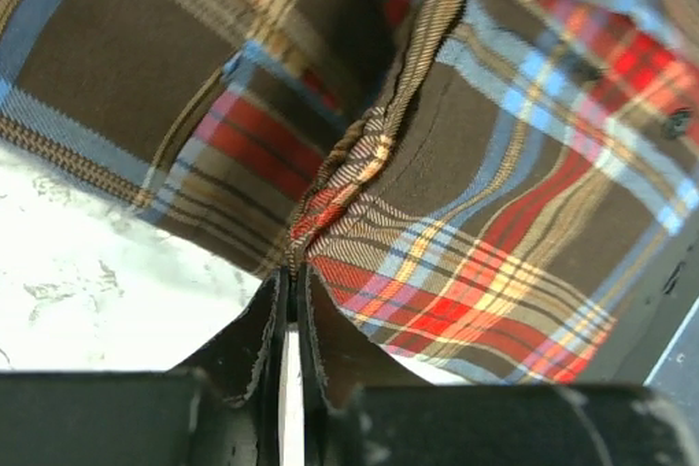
**Question:** Please estimate how far the fabric at pixel (x=414, y=88) lies ahead of the gripper tips along its pointing axis. Use centimeters.
**Answer:** 3.9 cm.

**Question:** Which way is the fabric at pixel (x=414, y=88) from the fingertips, left or right, and how far in centimeters?
**Answer:** 3.3 cm to the right.

**Question:** In the left-right direction, how far is the black button at pixel (x=679, y=121) from the fingers in centimeters?
**Answer:** 14.7 cm to the right.

